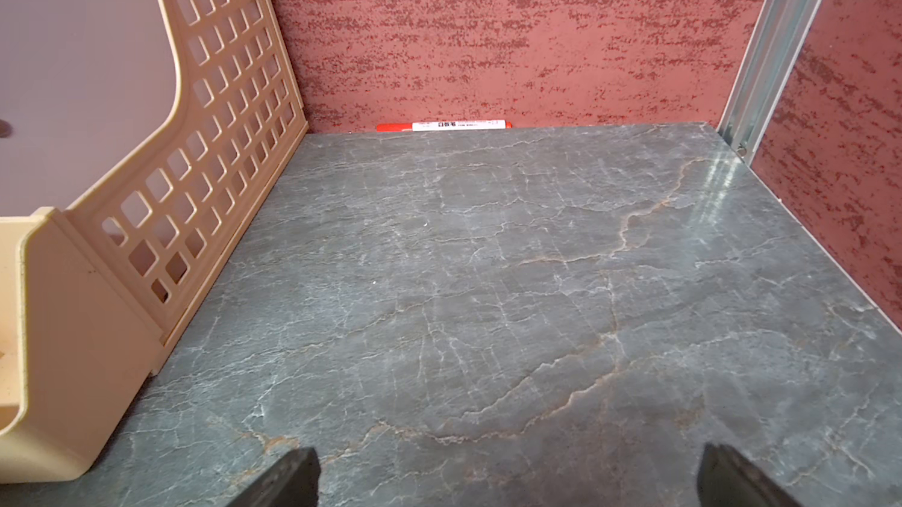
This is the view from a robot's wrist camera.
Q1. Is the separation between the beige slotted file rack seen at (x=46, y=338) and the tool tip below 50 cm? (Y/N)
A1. Y

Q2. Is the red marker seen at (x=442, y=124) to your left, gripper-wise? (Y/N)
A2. Y

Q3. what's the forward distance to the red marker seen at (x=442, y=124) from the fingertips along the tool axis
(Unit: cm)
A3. 38.2

